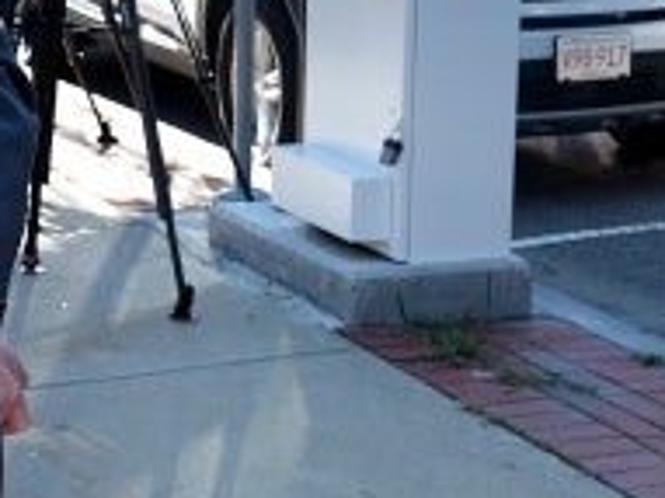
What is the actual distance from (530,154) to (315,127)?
2623 mm

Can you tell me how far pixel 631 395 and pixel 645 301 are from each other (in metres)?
1.29

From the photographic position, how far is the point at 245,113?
22.1 feet

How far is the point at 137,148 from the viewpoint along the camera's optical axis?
8.16 meters

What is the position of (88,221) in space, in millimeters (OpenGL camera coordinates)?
(-779, 89, -6770)

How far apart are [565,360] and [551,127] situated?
6.99ft

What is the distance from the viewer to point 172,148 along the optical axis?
8.42m

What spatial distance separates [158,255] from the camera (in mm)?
6339

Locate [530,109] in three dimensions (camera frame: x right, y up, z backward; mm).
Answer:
(687, 484, -7397)

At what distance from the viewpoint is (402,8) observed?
18.2 feet

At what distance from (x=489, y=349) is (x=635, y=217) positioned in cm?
216

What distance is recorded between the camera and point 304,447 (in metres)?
4.74

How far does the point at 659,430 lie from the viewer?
196 inches

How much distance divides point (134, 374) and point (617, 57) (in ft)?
9.30

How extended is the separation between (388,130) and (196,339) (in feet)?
2.54

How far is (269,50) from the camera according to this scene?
787 cm

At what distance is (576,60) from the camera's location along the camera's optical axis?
736 centimetres

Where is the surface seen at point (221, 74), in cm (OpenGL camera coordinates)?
(-44, 68, -832)
